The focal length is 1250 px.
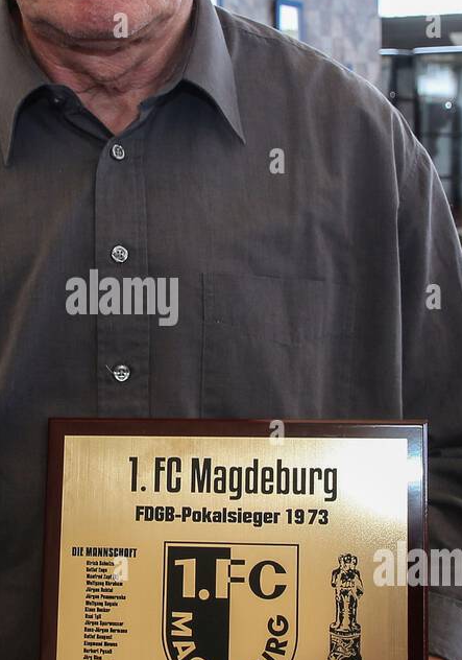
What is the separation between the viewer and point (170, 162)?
132cm

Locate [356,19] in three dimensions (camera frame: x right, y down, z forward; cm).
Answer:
(53, -132, 539)

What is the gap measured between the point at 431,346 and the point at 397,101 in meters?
6.35

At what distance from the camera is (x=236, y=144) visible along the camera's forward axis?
4.44 feet

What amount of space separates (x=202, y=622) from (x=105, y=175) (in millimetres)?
469

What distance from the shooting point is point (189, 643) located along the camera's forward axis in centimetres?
112

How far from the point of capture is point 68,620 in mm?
1119

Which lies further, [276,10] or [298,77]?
[276,10]

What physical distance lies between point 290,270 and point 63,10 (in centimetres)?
36

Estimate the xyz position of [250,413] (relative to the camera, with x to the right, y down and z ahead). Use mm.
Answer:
(20, 87, 1322)

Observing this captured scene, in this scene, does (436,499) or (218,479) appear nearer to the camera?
(218,479)

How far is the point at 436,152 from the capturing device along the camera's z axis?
7.46 m

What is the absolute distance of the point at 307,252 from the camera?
53.1 inches

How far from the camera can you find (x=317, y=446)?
1.12 meters

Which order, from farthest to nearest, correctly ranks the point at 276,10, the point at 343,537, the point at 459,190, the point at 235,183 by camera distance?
1. the point at 459,190
2. the point at 276,10
3. the point at 235,183
4. the point at 343,537

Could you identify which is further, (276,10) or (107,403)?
(276,10)

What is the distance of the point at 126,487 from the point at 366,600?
9.3 inches

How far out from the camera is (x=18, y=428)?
1.28 metres

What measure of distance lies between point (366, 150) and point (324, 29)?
3903 millimetres

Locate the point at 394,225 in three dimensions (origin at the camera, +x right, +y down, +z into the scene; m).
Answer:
(0.18, -0.11, 1.37)

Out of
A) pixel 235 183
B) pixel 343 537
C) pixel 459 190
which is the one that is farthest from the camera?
pixel 459 190

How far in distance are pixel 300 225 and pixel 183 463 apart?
34 cm

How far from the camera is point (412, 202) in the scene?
1.40m
